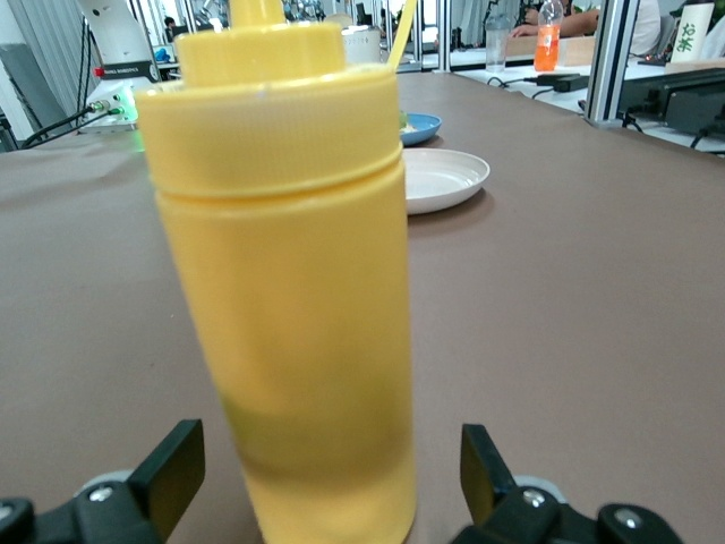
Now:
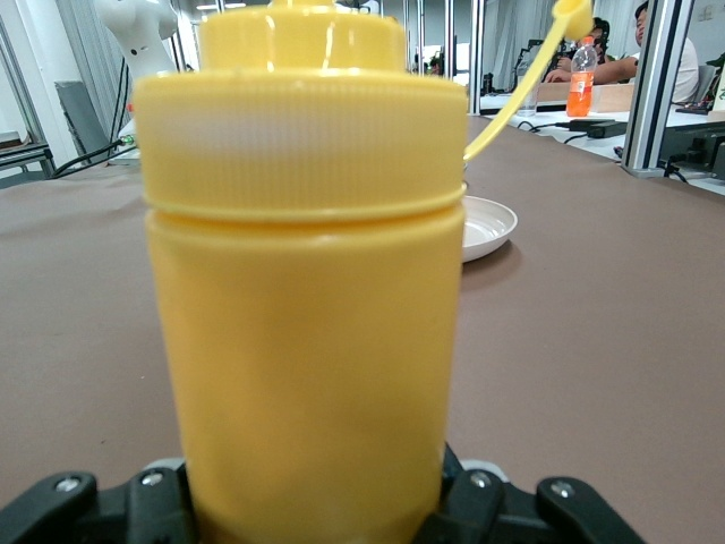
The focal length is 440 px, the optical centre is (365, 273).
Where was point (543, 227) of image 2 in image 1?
[512, 176]
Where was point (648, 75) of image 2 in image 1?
[607, 30]
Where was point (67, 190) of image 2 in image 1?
[44, 160]
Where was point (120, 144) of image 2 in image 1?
[90, 111]
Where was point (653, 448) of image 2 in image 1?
[599, 338]
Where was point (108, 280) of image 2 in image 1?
[113, 240]
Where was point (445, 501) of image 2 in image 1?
on the gripper
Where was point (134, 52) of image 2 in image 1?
[96, 13]
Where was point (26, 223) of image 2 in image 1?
[12, 193]
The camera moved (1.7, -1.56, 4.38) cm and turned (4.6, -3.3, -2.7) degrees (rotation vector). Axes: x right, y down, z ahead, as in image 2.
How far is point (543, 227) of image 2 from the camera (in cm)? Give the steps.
Same point in image 1: (512, 176)
Lens distortion: small
Without the rotation = (512, 176) rotated by (-4.6, 3.3, 2.7) degrees = (542, 218)
Disparity in y = 218 - 227 = -9 px, too small to triangulate
Estimated depth ≈ 48.9 cm
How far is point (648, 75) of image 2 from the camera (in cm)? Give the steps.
Same point in image 1: (607, 30)
Lens distortion: small
Without the rotation = (607, 30) rotated by (-4.6, 3.3, 2.7) degrees = (641, 79)
Disparity in x = 641 - 648 = -7 px, too small to triangulate
Estimated depth ≈ 65.7 cm
